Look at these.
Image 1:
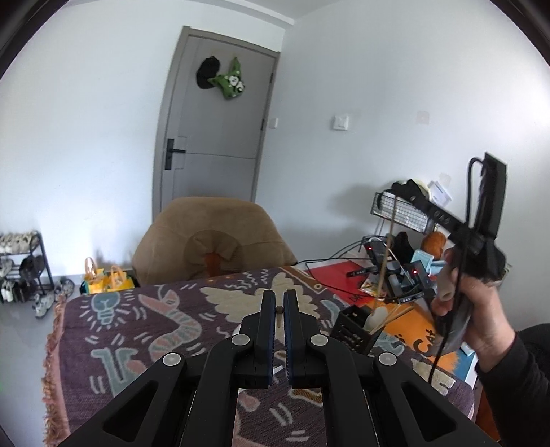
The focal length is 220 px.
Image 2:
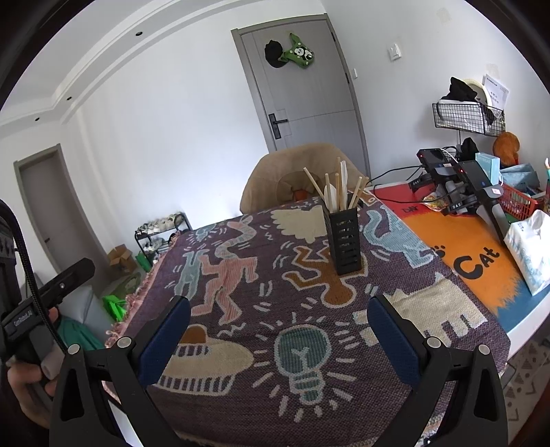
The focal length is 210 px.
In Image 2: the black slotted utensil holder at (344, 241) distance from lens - 330 millimetres
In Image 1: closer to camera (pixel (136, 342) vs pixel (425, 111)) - pixel (136, 342)
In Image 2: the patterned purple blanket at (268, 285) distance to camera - 391 millimetres
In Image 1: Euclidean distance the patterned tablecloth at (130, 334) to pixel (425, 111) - 1231 millimetres
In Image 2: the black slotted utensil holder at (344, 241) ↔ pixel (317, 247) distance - 126 millimetres
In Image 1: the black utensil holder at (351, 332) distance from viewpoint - 307 millimetres
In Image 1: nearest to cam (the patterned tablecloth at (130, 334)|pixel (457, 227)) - pixel (457, 227)
